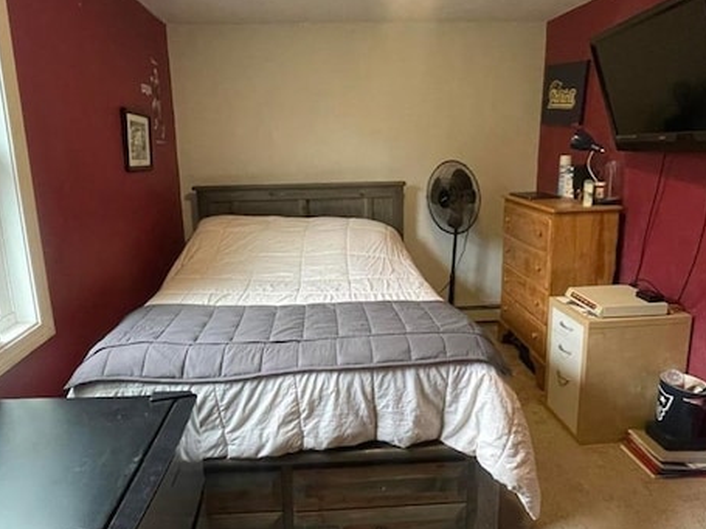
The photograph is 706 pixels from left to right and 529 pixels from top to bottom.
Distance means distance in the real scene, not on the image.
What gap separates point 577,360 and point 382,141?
1.96 m

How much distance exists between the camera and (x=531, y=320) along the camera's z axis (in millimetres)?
2884

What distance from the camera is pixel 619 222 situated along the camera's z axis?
2.69 metres

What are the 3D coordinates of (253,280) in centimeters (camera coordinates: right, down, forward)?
(-52, 8, 252)

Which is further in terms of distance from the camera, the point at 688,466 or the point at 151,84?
the point at 151,84

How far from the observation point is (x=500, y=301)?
11.8ft

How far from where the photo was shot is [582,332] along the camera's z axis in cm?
223

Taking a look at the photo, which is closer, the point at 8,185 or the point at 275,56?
the point at 8,185

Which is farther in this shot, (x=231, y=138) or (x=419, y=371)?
(x=231, y=138)

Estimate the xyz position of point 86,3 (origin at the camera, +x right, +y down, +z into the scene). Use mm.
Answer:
(-1193, -1165, 2058)

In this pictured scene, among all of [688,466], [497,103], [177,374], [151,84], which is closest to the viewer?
[177,374]

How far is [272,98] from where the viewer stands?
3.33 meters

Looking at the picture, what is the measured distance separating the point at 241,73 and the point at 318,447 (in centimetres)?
264

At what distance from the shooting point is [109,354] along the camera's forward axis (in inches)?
64.1

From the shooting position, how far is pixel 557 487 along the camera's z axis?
2047 millimetres

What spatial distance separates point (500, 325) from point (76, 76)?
290cm

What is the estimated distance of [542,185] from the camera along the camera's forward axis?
139 inches

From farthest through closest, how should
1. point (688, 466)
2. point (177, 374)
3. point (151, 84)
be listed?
point (151, 84), point (688, 466), point (177, 374)

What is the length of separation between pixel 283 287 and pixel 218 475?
98 centimetres

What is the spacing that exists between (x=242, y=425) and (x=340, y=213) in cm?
207

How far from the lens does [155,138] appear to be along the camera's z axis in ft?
9.62

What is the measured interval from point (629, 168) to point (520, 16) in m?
1.34

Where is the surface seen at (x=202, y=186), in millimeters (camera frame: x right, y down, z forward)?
(-1073, -556, 3370)
